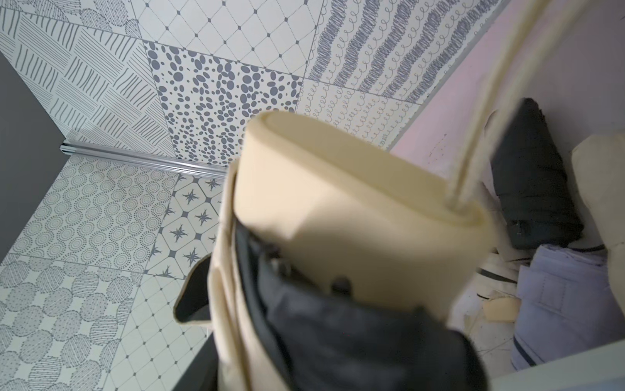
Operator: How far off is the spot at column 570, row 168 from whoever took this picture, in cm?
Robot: About 30.3 centimeters.
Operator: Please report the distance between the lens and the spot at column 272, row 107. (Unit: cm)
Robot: About 63.0 centimeters.
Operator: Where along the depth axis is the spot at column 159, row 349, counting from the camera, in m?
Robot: About 0.605 meters.
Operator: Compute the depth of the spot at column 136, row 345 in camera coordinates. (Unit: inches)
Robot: About 23.4 inches.
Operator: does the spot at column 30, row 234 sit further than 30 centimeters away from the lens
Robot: Yes.
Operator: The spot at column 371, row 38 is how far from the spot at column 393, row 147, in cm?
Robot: About 28.1 centimeters.
